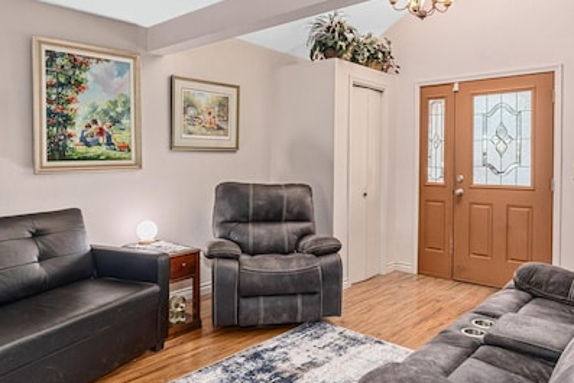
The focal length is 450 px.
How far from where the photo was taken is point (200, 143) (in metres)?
4.07

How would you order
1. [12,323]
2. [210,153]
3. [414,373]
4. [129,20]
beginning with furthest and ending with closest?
[210,153] > [129,20] > [12,323] > [414,373]

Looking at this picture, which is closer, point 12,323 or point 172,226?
point 12,323

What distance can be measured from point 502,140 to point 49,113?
3.81m

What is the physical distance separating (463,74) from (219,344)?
334 cm

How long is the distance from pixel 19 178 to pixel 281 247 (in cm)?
191

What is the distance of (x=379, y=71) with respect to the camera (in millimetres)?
4567

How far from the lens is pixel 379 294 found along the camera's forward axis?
4.14 meters

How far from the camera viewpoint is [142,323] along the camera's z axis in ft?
9.08

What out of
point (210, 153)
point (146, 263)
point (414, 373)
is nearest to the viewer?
point (414, 373)

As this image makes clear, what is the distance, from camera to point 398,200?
4928mm

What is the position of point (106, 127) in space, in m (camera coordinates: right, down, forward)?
(-1.35, -0.48, 3.46)

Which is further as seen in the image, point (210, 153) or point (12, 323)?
point (210, 153)

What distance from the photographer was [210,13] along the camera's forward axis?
10.3 feet

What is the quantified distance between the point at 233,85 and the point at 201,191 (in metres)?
1.04

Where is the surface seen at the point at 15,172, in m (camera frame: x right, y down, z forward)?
(-1.78, -0.13, 3.07)

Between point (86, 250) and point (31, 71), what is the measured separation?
125 cm

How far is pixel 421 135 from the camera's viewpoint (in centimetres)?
472

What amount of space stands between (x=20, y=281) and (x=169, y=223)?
4.57ft

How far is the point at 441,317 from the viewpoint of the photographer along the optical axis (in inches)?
139

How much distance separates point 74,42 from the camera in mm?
3266

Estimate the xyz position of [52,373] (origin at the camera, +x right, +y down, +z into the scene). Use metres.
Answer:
(-1.11, 0.87, 2.24)

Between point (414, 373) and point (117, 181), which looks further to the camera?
point (117, 181)
